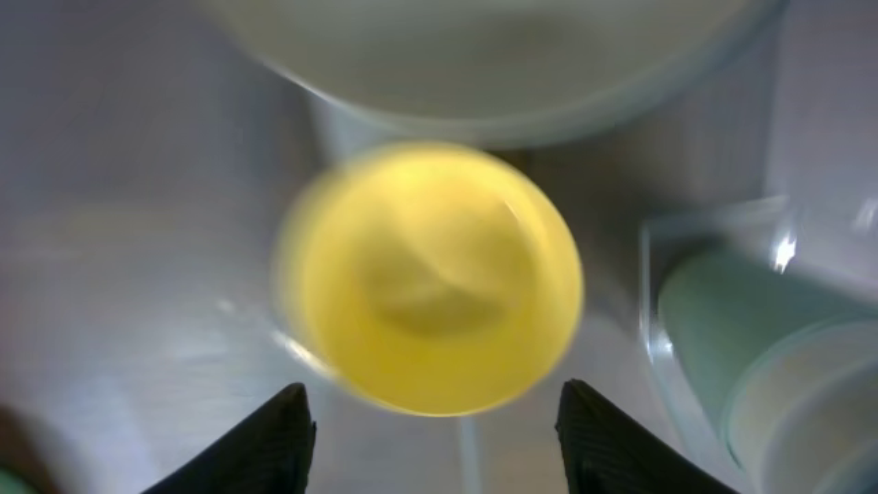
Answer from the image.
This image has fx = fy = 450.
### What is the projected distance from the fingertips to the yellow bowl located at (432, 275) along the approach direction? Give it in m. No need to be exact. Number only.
0.13

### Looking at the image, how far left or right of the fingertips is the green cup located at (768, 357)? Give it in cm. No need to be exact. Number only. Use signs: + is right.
10

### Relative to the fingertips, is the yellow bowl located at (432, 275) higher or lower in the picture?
higher

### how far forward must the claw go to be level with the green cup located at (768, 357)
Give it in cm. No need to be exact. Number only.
3

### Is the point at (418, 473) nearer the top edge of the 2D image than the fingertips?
no

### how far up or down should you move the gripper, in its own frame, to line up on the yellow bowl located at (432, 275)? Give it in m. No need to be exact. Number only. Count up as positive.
-0.04

